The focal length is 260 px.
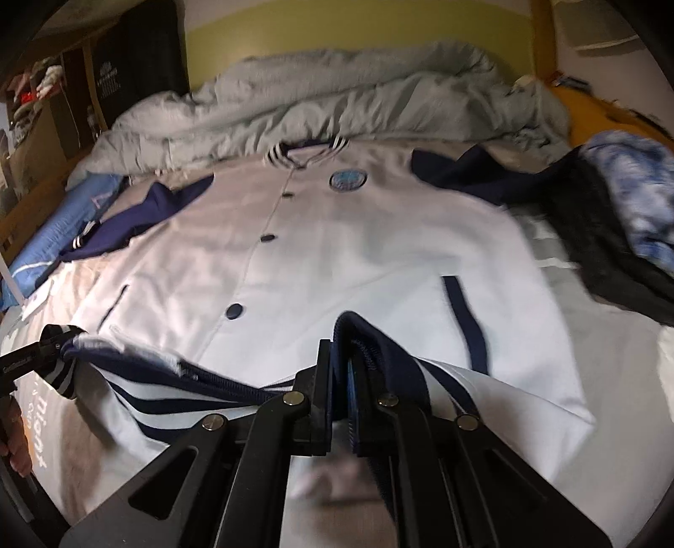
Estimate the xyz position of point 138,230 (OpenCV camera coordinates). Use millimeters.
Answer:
(-362, -94, 367)

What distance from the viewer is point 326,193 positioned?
366mm

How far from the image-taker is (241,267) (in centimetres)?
27.3

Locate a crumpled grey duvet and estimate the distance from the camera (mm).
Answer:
(359, 98), 507 mm

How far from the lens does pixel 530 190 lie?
0.239m

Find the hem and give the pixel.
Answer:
[378, 346]

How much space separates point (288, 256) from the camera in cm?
27.2

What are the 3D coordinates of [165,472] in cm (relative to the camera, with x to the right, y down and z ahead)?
(-4.6, 5.1, 4.4)

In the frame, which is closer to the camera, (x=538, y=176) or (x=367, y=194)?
(x=538, y=176)

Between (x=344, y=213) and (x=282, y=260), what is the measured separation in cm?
10.6

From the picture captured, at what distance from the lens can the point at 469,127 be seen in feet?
1.631

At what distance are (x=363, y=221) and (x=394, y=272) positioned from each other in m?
0.099

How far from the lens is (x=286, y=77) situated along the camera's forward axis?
494 millimetres

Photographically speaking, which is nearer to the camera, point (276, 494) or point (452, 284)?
point (276, 494)

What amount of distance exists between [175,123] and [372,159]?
0.574m

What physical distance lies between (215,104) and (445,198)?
2.071ft

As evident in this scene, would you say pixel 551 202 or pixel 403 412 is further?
pixel 551 202

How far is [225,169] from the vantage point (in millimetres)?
549

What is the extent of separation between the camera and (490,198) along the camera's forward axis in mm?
264
